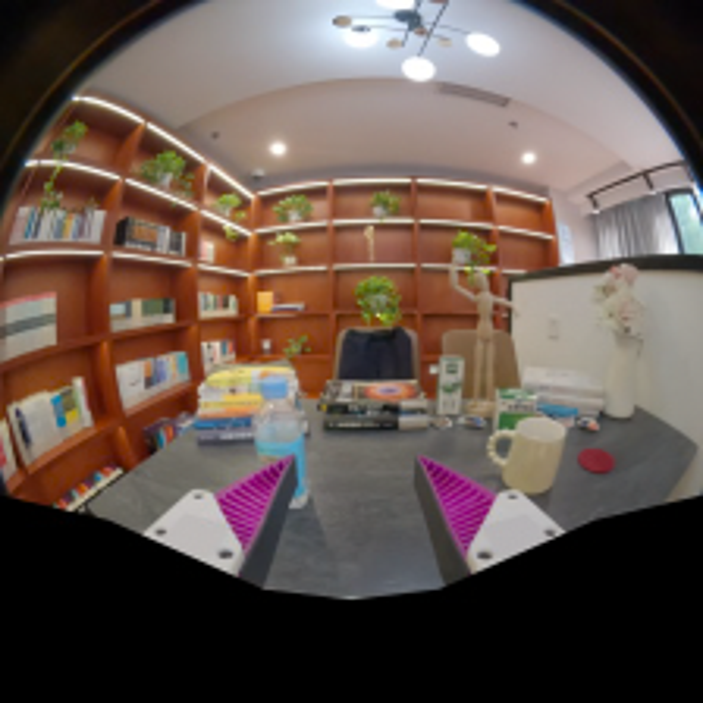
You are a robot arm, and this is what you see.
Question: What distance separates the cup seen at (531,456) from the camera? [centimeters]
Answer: 27.6cm

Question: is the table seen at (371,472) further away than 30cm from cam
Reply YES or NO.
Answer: YES

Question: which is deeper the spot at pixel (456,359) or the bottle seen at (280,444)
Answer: the spot at pixel (456,359)

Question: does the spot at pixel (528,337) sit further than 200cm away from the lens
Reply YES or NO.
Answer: NO

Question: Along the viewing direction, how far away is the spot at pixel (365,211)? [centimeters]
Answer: 244.5cm

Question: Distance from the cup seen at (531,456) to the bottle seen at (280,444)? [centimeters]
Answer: 31.2cm

